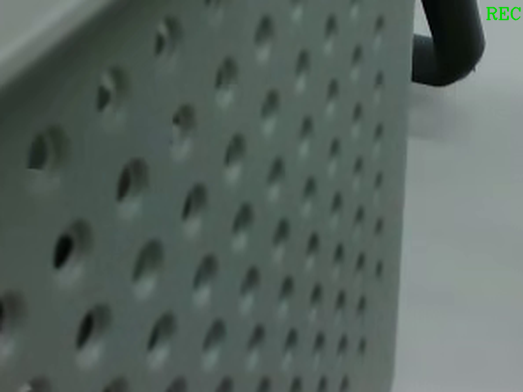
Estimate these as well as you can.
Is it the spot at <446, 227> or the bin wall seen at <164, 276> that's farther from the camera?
the spot at <446, 227>

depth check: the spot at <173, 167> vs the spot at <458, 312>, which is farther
the spot at <458, 312>

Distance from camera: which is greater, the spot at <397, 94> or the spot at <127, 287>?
the spot at <397, 94>

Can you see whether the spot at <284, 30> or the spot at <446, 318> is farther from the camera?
the spot at <446, 318>

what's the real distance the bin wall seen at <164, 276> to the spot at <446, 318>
approximately 6.5 inches

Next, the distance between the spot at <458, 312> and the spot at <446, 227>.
approximately 1.3 inches

